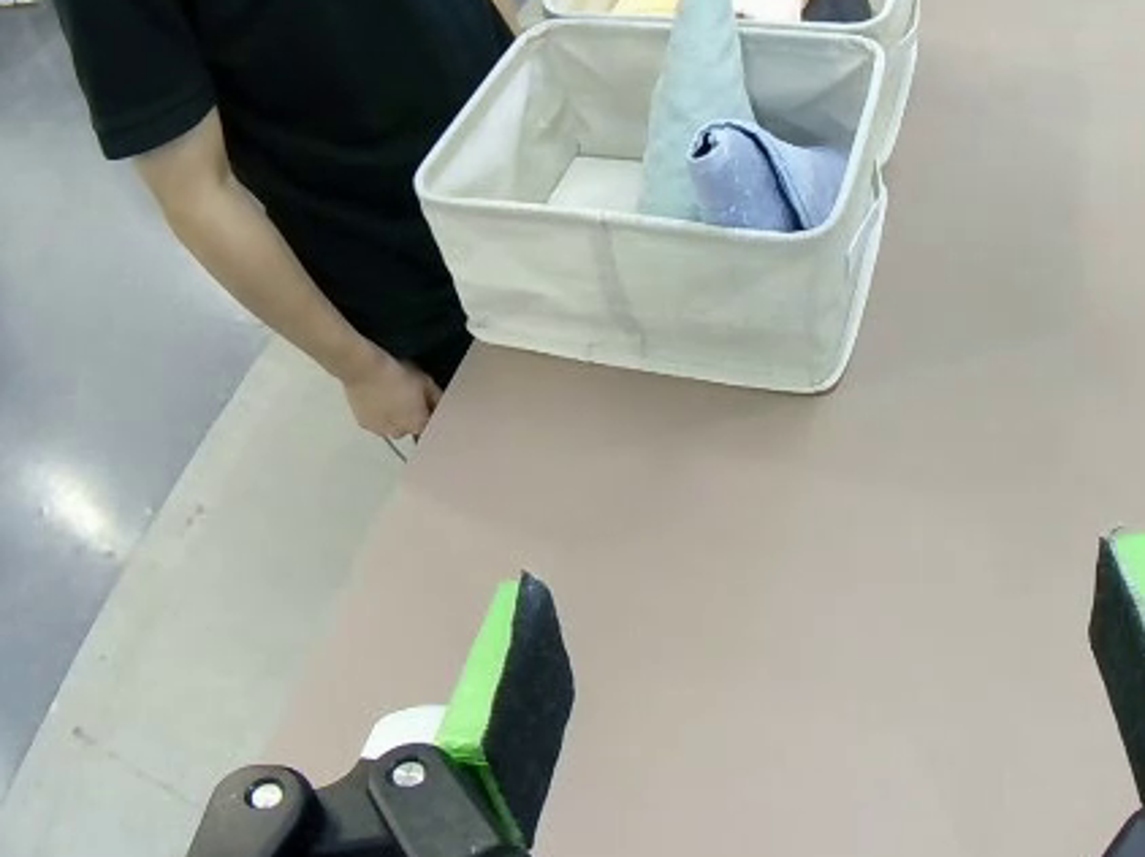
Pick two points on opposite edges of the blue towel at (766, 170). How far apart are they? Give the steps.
True span ≈ 5.6 cm
Endpoints: (761, 229), (770, 135)
Span in the image = √((770 − 761)² + (229 − 135)²) = 94 px
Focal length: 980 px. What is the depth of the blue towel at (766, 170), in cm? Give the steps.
Distance from the camera = focal length × true span / span in the image = 980 × 5.6 / 94 = 58.4 cm
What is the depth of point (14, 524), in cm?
169.0
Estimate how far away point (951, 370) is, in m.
0.648
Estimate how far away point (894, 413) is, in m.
0.628
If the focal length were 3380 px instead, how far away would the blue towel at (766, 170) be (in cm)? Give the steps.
Distance from the camera = focal length × true span / span in the image = 3380 × 5.6 / 94 = 201.4 cm
